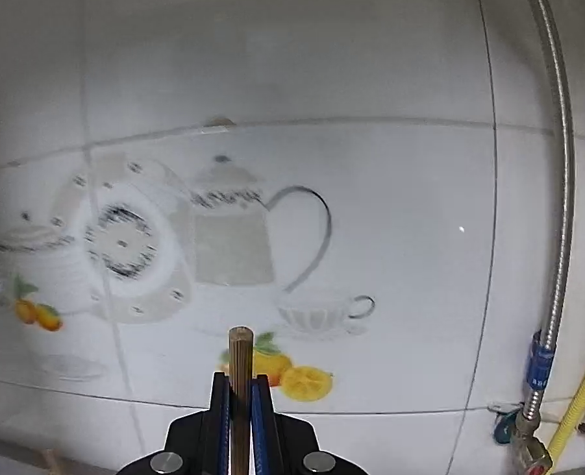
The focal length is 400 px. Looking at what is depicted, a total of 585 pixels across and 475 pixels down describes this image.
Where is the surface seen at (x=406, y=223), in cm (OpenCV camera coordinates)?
(8.7, -1.2, 29.7)

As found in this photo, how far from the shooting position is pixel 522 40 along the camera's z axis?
0.258 m

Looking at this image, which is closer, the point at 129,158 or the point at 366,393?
the point at 129,158

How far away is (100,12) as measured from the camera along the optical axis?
0.274m

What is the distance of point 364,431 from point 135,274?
0.833ft

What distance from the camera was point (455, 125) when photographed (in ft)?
0.914

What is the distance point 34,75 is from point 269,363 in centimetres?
33.8

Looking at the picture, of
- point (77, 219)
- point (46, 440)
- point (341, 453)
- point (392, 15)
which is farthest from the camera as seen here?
point (46, 440)

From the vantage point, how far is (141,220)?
311 millimetres

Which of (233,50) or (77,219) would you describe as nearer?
(233,50)

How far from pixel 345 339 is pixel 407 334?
0.171 ft

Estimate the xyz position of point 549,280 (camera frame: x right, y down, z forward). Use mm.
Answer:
(227, 29, 296)

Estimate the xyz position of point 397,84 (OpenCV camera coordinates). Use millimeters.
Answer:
(80, -115, 276)

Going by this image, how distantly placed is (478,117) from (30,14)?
0.399 meters

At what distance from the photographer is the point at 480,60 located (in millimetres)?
266

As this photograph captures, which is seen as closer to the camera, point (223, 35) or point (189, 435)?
point (189, 435)

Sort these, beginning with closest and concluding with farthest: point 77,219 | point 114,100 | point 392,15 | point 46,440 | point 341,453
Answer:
point 392,15 → point 114,100 → point 77,219 → point 341,453 → point 46,440

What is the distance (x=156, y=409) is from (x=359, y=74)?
35.1cm

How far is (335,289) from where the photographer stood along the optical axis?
31.2cm

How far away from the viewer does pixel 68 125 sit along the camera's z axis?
0.973ft

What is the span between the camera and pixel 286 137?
0.952ft

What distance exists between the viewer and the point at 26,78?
288mm

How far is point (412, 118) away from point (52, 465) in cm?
53.3
